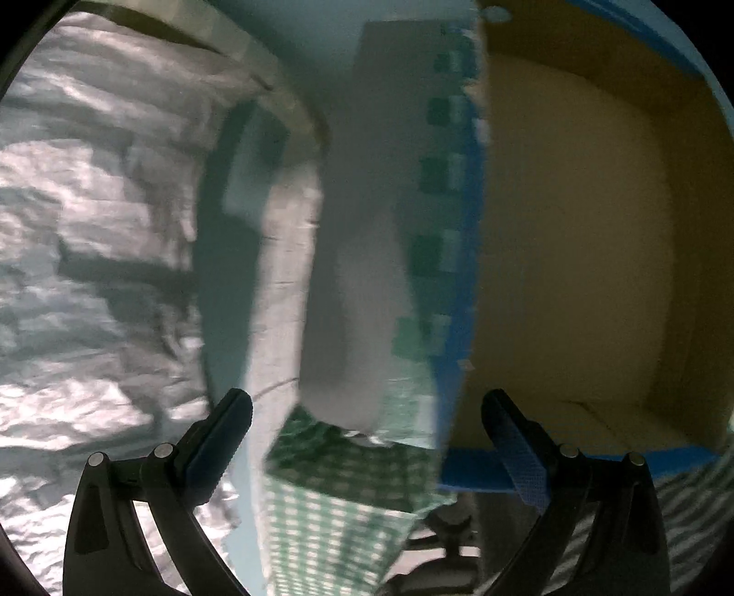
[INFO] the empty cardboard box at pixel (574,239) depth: 16.0 cm
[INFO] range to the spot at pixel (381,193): 19.1 cm
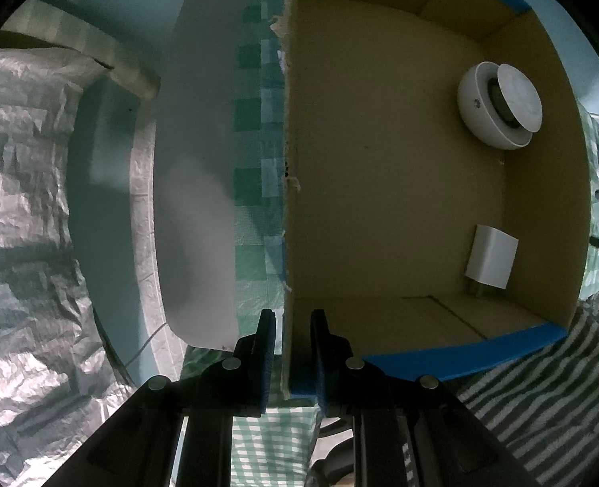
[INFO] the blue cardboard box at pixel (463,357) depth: 9.9 cm
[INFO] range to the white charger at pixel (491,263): 16.6 cm
